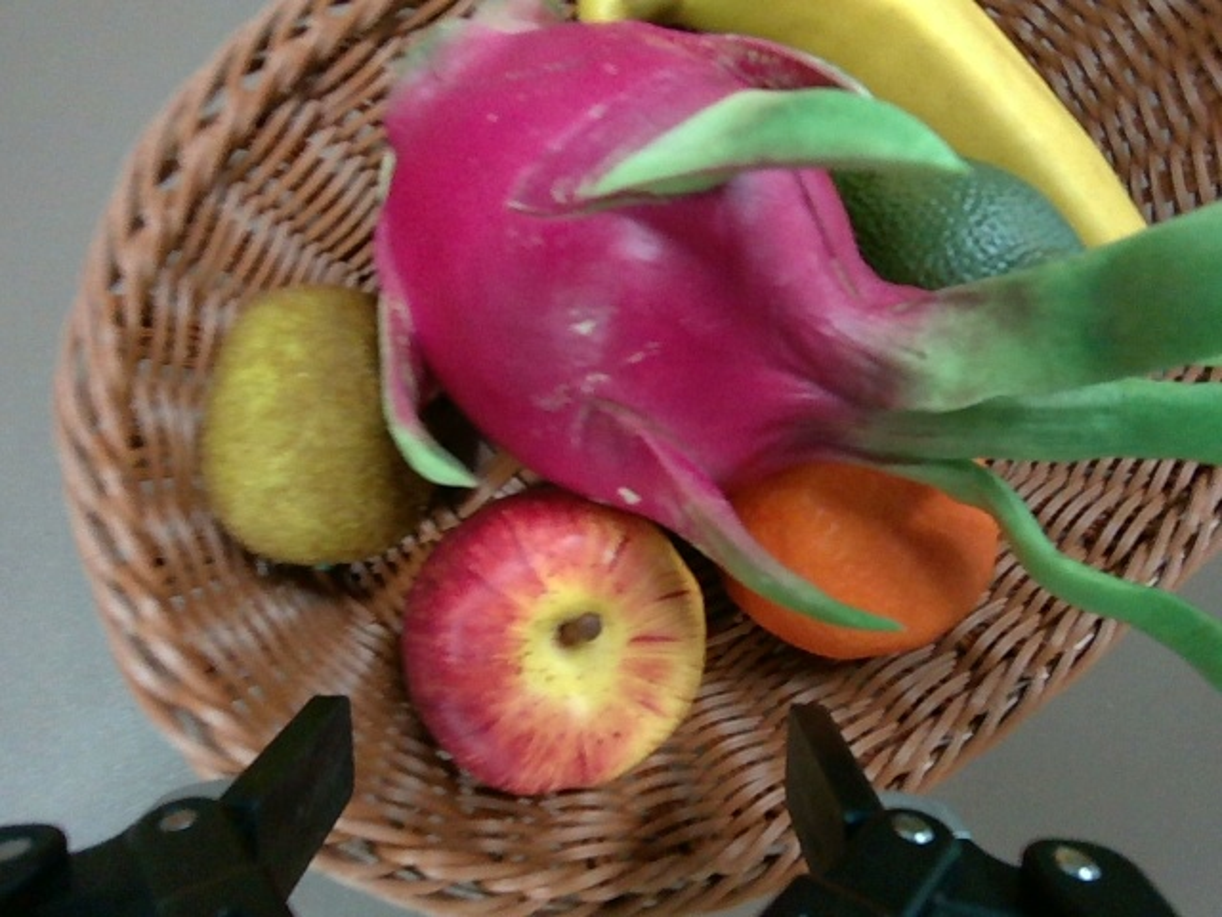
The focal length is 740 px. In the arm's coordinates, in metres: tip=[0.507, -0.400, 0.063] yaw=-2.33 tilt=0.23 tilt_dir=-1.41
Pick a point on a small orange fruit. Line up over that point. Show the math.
Small orange fruit: at (871, 554)
Going straight down, the gripper lands at: (570, 746)
Gap right in the image ≈ 0.068 m
Gap up in the image ≈ 0.041 m
Image right, in the arm's axes = (cos(yaw), sin(yaw)) = (cos(-2.33), sin(-2.33)) = (-0.688, -0.725)
Image up, in the arm's axes = (-sin(yaw), cos(yaw)) = (0.725, -0.688)
Move = gap right × image right + gap up × image up = 0.068 × (-0.688, -0.725) + 0.041 × (0.725, -0.688) = (-0.017, -0.078) m
Goal = tip + move = (0.507, -0.400) + (-0.017, -0.078) = (0.490, -0.478) m
Length of the move = √((-0.017)² + (-0.078)²) = 0.080 m
Already lined up (within 0.02 m)? 0.080 ≥ 0.02, so no
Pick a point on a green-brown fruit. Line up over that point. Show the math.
Green-brown fruit: at (304, 423)
Going straight down, the gripper lands at: (570, 746)
Gap right in the image ≈ -0.058 m
Gap up in the image ≈ 0.073 m
Image right, in the arm's axes = (cos(yaw), sin(yaw)) = (cos(-2.33), sin(-2.33)) = (-0.688, -0.725)
Image up, in the arm's axes = (-sin(yaw), cos(yaw)) = (0.725, -0.688)
Move = gap right × image right + gap up × image up = -0.058 × (-0.688, -0.725) + 0.073 × (0.725, -0.688) = (0.093, -0.008) m
Goal = tip + move = (0.507, -0.400) + (0.093, -0.008) = (0.600, -0.408) m
Length of the move = √(0.093² + (-0.008)²) = 0.093 m
Already lined up (within 0.02 m)? 0.093 ≥ 0.02, so no
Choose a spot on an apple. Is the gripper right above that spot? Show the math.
Apple: at (554, 642)
Going straight down, the gripper lands at: (570, 746)
Gap right in the image ≈ -0.004 m
Gap up in the image ≈ 0.023 m
Image right, in the arm's axes = (cos(yaw), sin(yaw)) = (cos(-2.33), sin(-2.33)) = (-0.688, -0.725)
Image up, in the arm's axes = (-sin(yaw), cos(yaw)) = (0.725, -0.688)
Move = gap right × image right + gap up × image up = -0.004 × (-0.688, -0.725) + 0.023 × (0.725, -0.688) = (0.019, -0.013) m
Goal = tip + move = (0.507, -0.400) + (0.019, -0.013) = (0.526, -0.413) m
Length of the move = √(0.019² + (-0.013)²) = 0.023 m
Lined up (within 0.02 m)? 0.023 ≥ 0.02, so no
